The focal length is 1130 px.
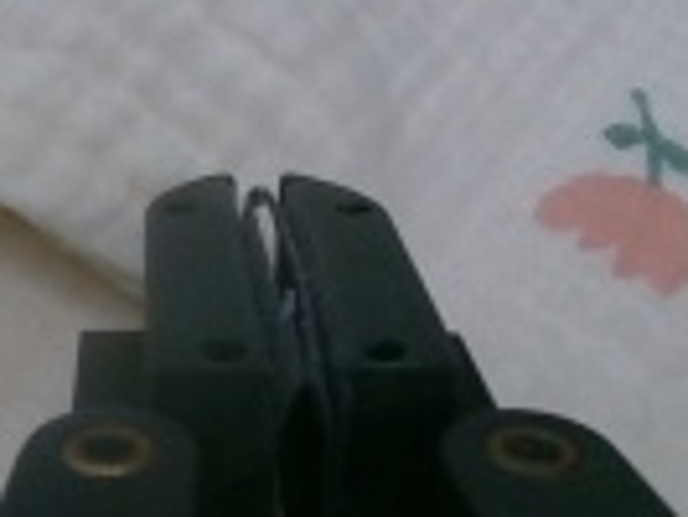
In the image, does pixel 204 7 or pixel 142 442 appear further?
pixel 204 7

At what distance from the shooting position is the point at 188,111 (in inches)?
4.19

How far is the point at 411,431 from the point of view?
75 millimetres

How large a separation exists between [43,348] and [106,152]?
0.021m

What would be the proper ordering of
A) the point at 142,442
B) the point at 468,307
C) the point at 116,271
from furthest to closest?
the point at 468,307
the point at 116,271
the point at 142,442

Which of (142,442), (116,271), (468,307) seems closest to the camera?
(142,442)

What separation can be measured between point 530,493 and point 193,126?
0.052m

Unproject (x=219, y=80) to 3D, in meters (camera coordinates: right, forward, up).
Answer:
(-0.013, 0.114, 0.018)

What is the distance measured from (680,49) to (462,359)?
8.6 centimetres

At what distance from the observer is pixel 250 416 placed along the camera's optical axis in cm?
7.4

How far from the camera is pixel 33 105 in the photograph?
100 millimetres

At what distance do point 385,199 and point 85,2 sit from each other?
0.039 metres

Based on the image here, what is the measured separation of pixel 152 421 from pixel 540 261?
7.0 cm

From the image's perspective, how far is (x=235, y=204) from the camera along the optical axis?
9.5 cm

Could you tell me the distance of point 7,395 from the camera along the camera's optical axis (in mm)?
105

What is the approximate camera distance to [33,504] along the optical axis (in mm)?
62

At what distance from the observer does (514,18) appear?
0.146 meters

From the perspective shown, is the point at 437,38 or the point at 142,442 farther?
the point at 437,38

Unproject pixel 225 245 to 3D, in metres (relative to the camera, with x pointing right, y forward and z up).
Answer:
(-0.010, 0.088, 0.001)

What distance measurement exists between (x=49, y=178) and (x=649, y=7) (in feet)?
0.297

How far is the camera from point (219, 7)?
0.129 meters

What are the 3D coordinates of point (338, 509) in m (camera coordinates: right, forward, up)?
(-0.001, 0.076, -0.017)
